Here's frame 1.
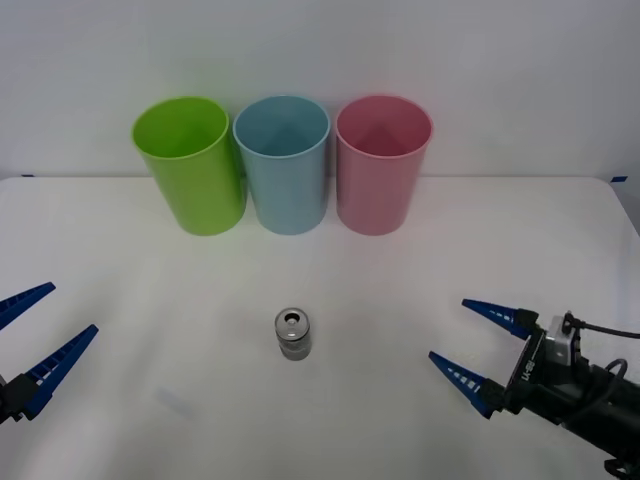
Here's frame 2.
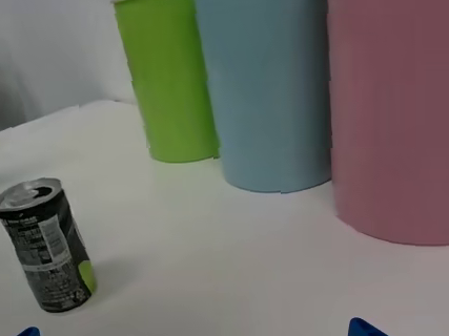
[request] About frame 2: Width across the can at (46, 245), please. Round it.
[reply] roughly 0.05 meters
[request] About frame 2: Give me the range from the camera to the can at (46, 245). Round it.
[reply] roughly 0.31 meters
